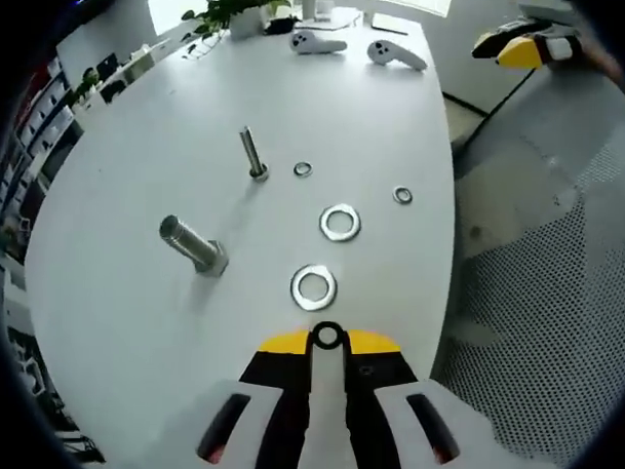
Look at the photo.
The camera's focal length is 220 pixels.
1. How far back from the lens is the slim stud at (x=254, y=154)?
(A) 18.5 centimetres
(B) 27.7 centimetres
A
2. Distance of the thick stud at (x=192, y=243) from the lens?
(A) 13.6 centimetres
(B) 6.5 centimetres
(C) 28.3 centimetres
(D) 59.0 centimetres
A
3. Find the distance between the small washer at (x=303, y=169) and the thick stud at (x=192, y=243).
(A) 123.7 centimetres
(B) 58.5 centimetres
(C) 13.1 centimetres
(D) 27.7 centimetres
C
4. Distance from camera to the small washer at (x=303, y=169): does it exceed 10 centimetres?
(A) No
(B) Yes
B
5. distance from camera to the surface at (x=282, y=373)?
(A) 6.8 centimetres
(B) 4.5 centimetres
A
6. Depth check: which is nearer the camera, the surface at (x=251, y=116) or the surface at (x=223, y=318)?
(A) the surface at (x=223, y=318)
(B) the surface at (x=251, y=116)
A
